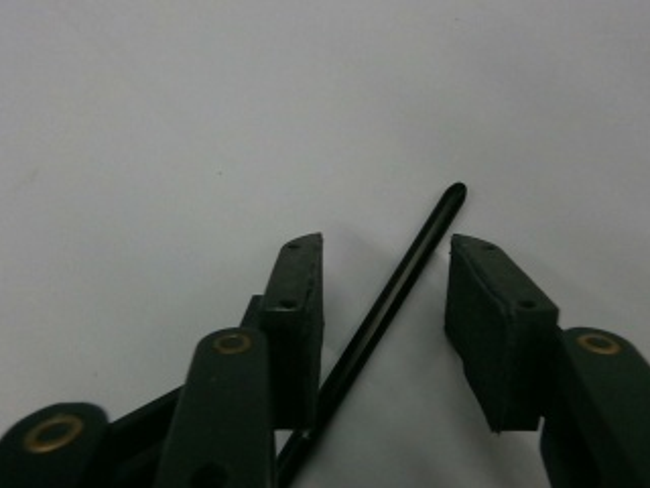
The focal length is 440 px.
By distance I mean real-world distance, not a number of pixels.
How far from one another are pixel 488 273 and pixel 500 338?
12 millimetres

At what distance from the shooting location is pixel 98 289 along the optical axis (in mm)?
117

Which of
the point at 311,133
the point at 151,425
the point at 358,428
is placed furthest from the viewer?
the point at 311,133

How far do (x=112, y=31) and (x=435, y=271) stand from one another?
0.124 meters

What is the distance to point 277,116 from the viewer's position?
12.8 centimetres

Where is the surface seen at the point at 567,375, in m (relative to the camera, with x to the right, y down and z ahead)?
(0.034, 0.018, 0.060)

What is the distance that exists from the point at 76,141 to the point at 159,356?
68 mm

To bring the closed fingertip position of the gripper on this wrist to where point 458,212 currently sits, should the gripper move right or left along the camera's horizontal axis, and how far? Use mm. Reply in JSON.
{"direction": "right", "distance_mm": 20}

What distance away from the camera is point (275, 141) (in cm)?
12.6

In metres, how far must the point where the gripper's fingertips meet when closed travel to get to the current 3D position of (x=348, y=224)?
0.015

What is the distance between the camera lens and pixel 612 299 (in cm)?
10.6

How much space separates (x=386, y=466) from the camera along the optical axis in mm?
100

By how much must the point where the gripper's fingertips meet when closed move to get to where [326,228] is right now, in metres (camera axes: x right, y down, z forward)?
(-0.014, -0.010, 0.006)

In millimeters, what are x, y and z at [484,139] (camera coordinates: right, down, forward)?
(45, -29, 122)

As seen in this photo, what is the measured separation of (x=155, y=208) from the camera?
12.3cm

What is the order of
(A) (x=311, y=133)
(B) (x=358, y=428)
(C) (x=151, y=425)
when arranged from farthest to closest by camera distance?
(A) (x=311, y=133)
(B) (x=358, y=428)
(C) (x=151, y=425)

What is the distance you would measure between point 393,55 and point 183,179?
0.234 feet

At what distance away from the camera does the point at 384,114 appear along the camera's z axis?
12.6 centimetres

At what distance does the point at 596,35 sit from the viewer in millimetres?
129

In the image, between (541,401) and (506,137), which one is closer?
(541,401)

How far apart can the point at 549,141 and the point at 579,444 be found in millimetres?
88

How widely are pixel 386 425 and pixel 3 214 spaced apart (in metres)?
0.117

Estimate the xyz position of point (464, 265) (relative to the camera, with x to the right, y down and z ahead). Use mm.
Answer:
(26, 4, 81)

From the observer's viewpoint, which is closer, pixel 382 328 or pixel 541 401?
pixel 541 401

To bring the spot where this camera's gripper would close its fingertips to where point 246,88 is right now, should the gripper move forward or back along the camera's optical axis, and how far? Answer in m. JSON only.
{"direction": "forward", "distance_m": 0.020}

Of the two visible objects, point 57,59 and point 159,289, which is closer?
point 159,289

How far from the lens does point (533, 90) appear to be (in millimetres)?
125
